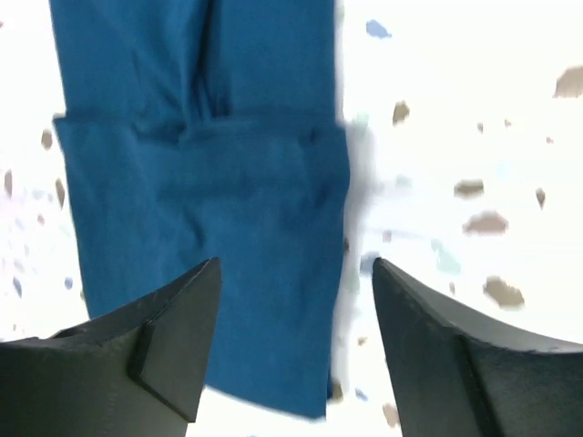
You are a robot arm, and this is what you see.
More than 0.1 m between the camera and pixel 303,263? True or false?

true

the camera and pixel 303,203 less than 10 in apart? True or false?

true

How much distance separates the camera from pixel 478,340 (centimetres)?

6.7 cm

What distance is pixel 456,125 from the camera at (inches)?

6.9 in

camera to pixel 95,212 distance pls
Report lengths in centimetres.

29.2 cm

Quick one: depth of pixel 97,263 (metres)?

0.306 m

